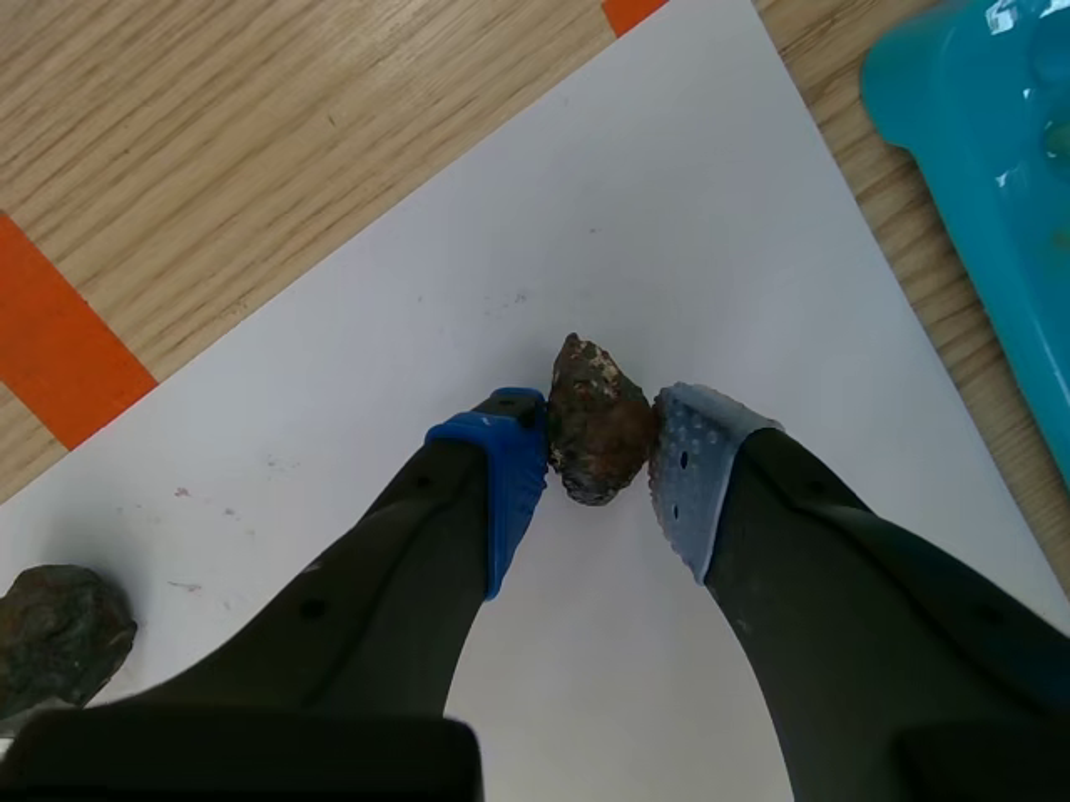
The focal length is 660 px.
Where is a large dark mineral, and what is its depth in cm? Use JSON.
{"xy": [604, 425], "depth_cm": 12.2}
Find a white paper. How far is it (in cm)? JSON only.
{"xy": [662, 213], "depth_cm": 11.4}
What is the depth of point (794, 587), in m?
0.092
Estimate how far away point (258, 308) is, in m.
0.111
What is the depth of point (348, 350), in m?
0.114
